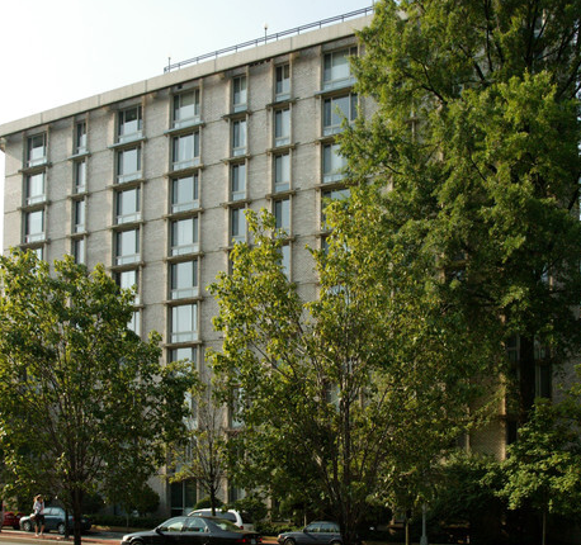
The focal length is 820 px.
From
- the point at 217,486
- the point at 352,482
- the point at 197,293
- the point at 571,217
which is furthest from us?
the point at 197,293

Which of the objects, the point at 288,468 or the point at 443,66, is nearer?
the point at 288,468

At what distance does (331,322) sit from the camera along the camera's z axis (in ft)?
44.7

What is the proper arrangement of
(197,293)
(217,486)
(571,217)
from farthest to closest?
(197,293) → (217,486) → (571,217)

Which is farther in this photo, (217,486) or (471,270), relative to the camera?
(217,486)

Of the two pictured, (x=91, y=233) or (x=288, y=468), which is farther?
(x=91, y=233)

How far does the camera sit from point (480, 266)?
967 inches

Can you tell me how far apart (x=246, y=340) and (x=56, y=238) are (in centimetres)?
3677

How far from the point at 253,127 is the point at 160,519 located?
20.2 metres

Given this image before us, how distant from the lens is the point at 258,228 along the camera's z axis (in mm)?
15046

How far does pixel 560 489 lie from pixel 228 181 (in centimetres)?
2514

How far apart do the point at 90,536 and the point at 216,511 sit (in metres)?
5.78

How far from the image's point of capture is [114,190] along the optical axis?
154 ft

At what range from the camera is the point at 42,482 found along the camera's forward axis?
17083 mm

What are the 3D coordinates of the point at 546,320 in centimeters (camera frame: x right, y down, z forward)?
(764, 142, 2451)

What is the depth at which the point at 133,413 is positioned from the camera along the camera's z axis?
16904mm

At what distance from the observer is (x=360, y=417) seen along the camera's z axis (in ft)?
45.3

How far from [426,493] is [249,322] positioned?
4.19 meters

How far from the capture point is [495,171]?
26.4m

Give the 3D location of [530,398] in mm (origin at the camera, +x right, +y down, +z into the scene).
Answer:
(8058, 4229, 27530)

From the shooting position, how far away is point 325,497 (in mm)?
13847

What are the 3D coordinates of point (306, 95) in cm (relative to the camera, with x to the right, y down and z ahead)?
(80, -897, 4142)

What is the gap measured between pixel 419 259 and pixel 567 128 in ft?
24.2
